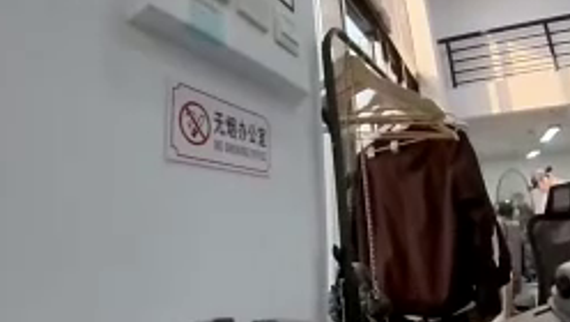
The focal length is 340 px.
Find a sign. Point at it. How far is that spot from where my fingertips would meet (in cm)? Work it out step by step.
Where the fingertips would meet: at (265, 309), depth ≈ 11.0 cm
Sign: at (217, 134), depth ≈ 54.3 cm
Forward = object depth − fingertip depth = 54.3 − 11.0 = 43.3 cm
Right of the fingertips ≈ -4.7 cm
Down from the fingertips ≈ -7.9 cm
Straight-line distance = √(forward² + right² + down²) = √(43.3² + (-4.7)² + (-7.9)²) = 44.3 cm
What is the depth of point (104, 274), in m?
0.358
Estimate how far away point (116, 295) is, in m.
0.364
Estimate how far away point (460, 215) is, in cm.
104.7
